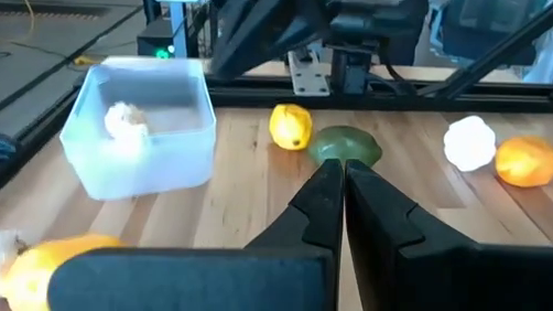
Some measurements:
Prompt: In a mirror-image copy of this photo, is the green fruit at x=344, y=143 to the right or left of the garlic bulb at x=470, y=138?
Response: right

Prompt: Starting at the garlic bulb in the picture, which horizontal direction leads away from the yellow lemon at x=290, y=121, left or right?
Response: right

